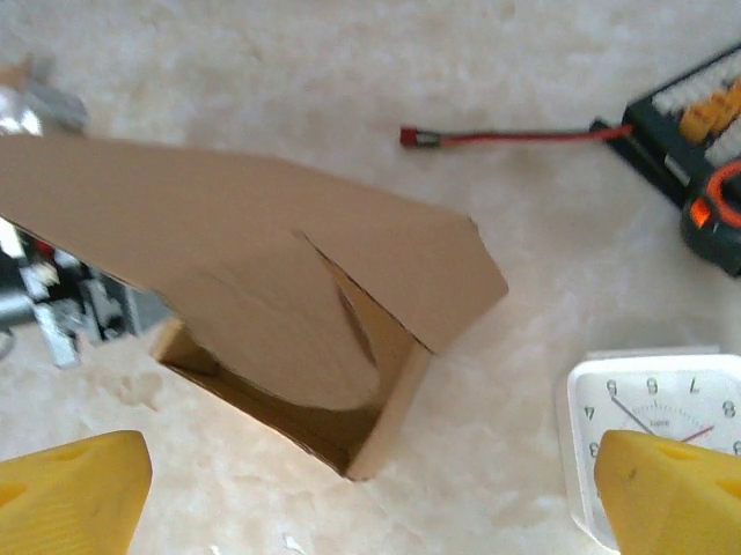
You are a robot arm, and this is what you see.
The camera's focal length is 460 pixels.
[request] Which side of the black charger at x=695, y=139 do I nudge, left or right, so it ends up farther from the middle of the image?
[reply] left
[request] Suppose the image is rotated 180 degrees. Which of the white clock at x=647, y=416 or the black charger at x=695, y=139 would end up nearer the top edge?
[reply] the white clock
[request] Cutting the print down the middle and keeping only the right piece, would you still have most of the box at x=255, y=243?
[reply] no
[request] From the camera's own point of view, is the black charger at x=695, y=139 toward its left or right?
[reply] right
